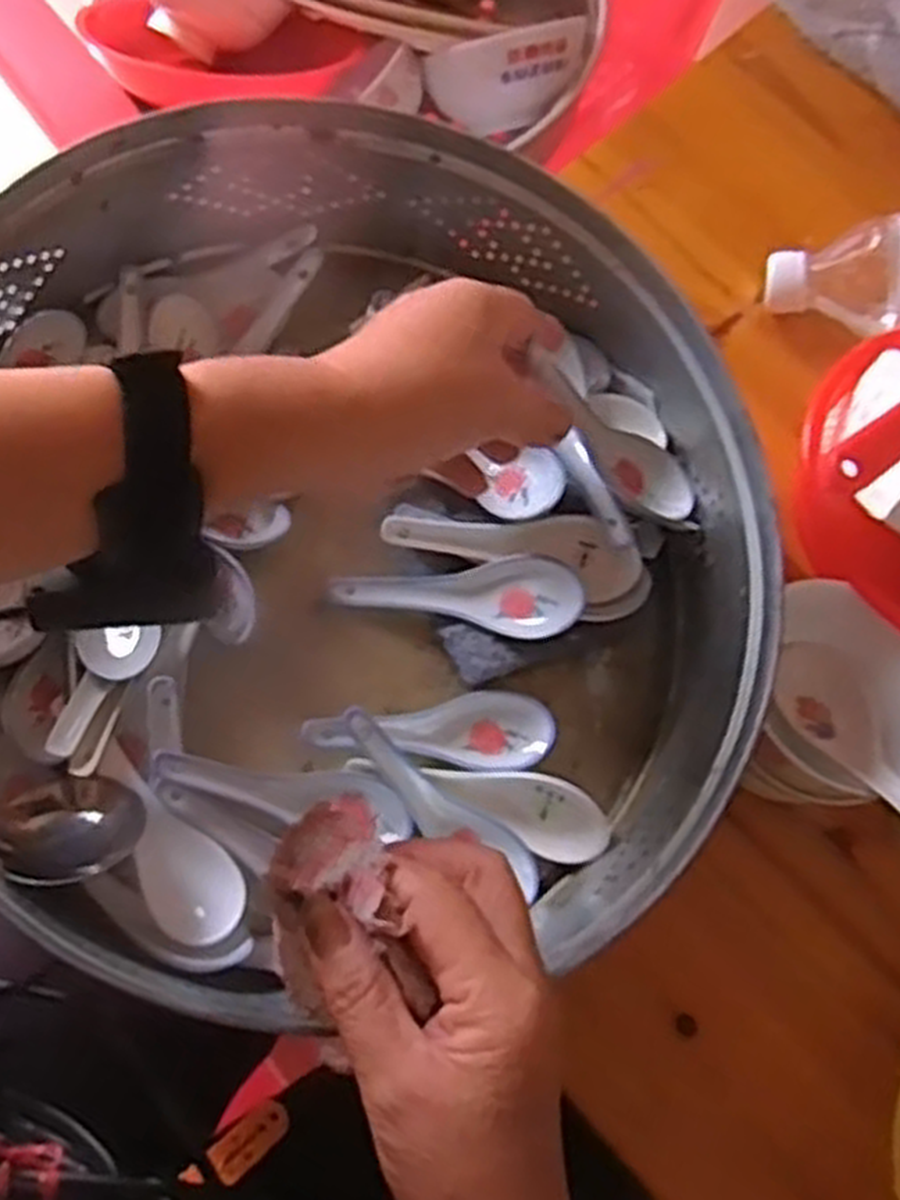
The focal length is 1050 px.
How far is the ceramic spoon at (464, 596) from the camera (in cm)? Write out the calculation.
Opposite edges: (328, 597), (586, 599)
True size parallel to the image plane ≈ 12.8 cm
Size in the image = √((586 - 328)² + (599 - 597)²) = 258 px
Distance from the camera = focal length · true size / size in the image = 1050 · 12.8 / 258 = 52.1 cm
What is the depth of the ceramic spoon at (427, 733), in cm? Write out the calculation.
Opposite edges: (300, 729), (556, 729)
True size parallel to the image plane ≈ 12.4 cm
Size in the image = 556 - 300 = 256 px
Distance from the camera = focal length · true size / size in the image = 1050 · 12.4 / 256 = 50.9 cm
